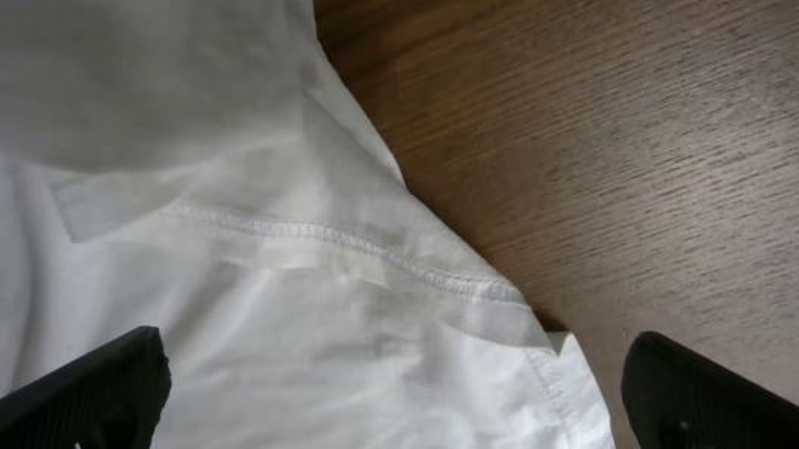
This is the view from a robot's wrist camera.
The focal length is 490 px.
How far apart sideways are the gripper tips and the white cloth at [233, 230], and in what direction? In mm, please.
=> Left 57 mm
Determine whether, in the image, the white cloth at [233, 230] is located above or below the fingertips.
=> Above
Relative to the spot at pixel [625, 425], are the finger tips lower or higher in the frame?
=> Higher
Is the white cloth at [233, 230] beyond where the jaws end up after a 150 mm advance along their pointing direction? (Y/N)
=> N
